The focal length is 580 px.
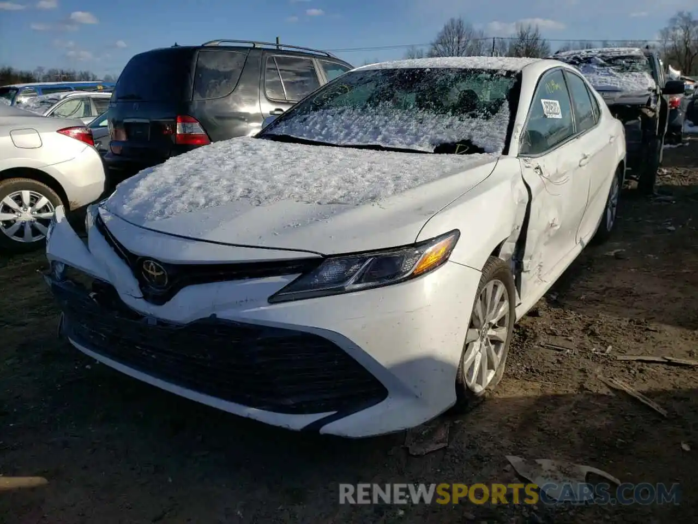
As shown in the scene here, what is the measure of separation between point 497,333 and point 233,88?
427cm

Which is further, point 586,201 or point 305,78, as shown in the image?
point 305,78

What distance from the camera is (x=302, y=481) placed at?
7.33 feet

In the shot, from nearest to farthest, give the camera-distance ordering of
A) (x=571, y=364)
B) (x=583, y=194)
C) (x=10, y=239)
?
(x=571, y=364), (x=583, y=194), (x=10, y=239)

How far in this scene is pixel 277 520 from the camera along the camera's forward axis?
204 cm

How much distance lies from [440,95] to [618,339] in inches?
68.5

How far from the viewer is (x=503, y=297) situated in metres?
2.70

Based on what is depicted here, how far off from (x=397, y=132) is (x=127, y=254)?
1.64m

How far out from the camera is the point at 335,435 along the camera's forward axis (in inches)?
82.2

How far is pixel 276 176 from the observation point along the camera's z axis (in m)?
2.70

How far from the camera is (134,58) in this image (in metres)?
6.14

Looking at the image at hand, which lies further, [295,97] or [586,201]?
[295,97]

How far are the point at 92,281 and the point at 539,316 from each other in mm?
2614

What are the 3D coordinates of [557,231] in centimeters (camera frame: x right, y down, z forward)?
(118, -17, 330)

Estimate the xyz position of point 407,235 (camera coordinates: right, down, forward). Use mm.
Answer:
(208, -95, 2094)

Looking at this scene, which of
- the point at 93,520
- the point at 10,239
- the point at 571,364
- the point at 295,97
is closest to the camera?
the point at 93,520

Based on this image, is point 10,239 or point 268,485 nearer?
point 268,485

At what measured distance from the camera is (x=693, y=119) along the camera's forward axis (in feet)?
36.1

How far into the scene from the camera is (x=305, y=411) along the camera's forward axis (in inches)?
82.5

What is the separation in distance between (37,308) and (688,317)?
4165mm

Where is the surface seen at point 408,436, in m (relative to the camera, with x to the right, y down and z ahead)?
(0.25, 0.74, 2.47)

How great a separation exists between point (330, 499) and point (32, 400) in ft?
5.15

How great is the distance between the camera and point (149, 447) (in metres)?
2.43
